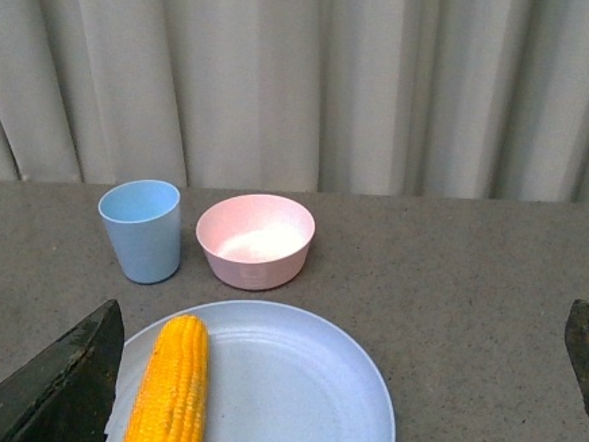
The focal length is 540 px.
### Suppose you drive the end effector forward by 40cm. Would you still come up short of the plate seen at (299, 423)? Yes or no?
No.

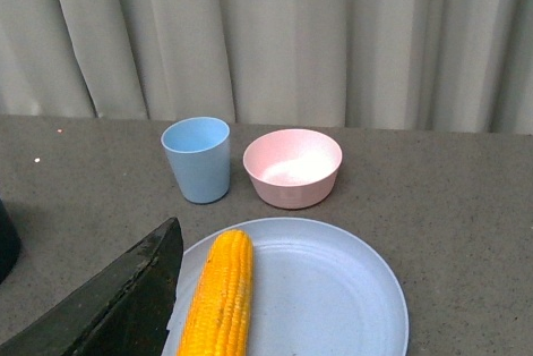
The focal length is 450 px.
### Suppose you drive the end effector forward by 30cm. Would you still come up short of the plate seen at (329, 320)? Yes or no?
No.

